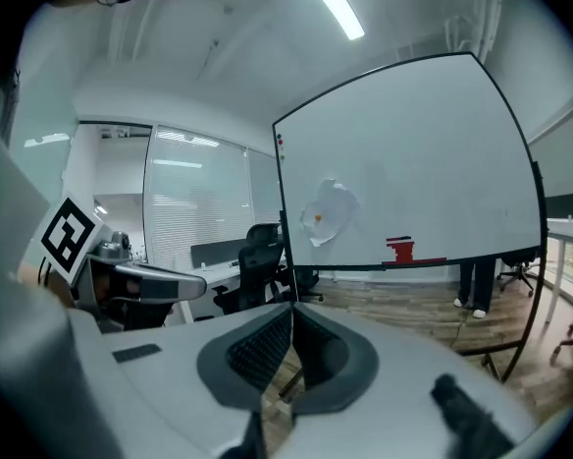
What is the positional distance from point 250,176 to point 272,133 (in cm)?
121.8

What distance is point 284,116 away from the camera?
0.786 meters

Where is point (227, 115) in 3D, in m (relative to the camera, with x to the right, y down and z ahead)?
(-0.939, -1.776, 1.904)

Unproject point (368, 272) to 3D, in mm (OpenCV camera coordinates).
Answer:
(1420, 753, 2318)

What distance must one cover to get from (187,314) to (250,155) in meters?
2.188

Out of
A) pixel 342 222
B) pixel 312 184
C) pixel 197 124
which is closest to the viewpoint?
pixel 342 222

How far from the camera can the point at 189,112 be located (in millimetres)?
1485

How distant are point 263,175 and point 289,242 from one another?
5.974 ft

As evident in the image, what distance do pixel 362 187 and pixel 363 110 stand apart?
36.1 cm

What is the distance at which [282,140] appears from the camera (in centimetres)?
80.7

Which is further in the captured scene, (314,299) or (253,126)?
(253,126)

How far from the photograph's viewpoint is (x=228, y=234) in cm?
175.6

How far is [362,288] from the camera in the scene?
6.918ft

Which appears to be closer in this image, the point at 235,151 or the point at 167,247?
the point at 167,247

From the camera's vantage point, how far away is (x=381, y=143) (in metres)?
0.486

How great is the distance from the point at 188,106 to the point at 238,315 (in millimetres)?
2575

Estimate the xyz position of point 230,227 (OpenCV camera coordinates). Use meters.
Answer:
(-0.705, -0.025, 1.791)

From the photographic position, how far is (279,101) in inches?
102.08

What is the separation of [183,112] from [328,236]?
7.634ft

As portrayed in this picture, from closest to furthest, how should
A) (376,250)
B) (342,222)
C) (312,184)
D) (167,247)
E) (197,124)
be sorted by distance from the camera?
(376,250)
(342,222)
(312,184)
(167,247)
(197,124)

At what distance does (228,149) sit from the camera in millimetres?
1879

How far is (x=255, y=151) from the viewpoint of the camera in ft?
7.393

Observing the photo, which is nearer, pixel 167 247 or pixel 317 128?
pixel 317 128
